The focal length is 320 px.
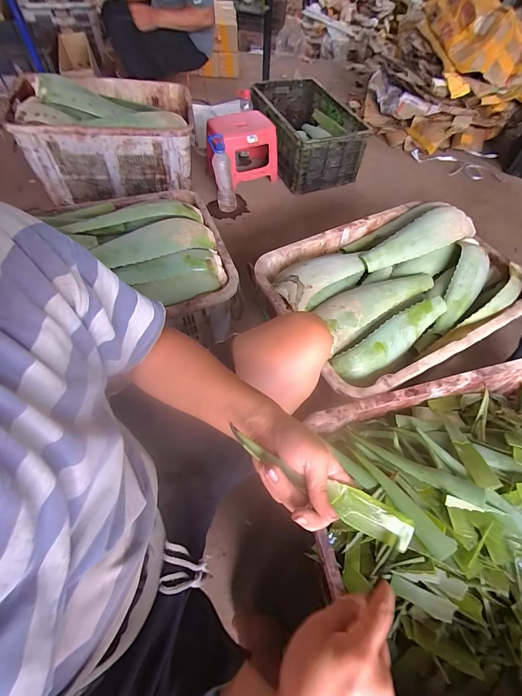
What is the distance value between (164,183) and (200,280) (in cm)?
90.9

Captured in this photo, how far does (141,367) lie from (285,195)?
4.910 ft

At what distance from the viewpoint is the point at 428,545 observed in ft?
1.702

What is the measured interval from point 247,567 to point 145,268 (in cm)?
78.6

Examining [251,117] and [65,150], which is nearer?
[65,150]

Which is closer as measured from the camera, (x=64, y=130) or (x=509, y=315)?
(x=509, y=315)

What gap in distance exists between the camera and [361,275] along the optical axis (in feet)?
2.941

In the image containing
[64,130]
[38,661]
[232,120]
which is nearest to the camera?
[38,661]

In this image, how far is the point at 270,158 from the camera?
159.0cm

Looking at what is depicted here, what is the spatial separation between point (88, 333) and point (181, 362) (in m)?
0.134

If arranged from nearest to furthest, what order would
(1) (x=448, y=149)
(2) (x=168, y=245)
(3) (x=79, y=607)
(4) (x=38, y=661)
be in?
(4) (x=38, y=661) < (3) (x=79, y=607) < (2) (x=168, y=245) < (1) (x=448, y=149)

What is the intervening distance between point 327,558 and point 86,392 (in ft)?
1.495

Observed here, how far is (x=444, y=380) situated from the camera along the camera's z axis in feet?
2.219

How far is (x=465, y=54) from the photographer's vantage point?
5.631 feet

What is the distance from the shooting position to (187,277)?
0.794 meters

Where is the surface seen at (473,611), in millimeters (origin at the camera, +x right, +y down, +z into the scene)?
(321, 393, 496)

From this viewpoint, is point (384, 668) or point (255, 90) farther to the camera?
point (255, 90)

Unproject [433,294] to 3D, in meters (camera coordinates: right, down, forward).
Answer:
(0.470, -0.149, 0.840)

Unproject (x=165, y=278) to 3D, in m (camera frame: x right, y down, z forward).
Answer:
(-0.233, -0.175, 0.788)

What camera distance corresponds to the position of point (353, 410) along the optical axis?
0.641 m

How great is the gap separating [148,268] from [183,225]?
151mm

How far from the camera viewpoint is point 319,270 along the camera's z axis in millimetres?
815

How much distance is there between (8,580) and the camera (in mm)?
224
